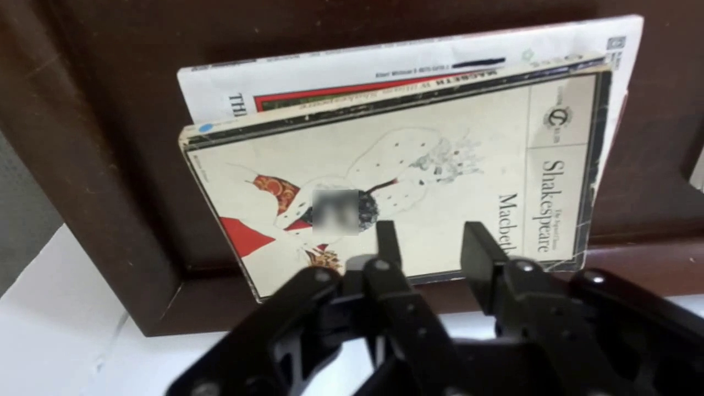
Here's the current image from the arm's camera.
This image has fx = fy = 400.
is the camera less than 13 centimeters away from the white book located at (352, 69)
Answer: No.
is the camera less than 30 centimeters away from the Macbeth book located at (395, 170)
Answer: Yes.
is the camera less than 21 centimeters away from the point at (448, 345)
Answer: Yes.
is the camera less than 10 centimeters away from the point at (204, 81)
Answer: No.
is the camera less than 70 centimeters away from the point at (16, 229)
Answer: No.
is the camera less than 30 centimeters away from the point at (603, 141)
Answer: Yes.
